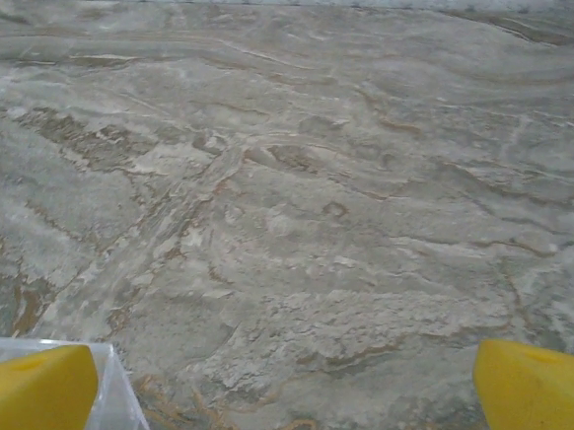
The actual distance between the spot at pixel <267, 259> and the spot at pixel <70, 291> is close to 4.3 inches.
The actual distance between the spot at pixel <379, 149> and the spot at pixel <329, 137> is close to 1.4 inches.
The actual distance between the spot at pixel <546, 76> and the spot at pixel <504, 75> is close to 1.3 inches.
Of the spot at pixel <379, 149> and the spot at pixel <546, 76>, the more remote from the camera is the spot at pixel <546, 76>.
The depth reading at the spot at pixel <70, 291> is 8.2 inches.
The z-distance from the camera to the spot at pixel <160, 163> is 10.4 inches.
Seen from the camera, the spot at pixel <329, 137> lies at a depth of 10.9 inches.
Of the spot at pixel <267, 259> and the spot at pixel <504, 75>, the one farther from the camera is the spot at pixel <504, 75>.
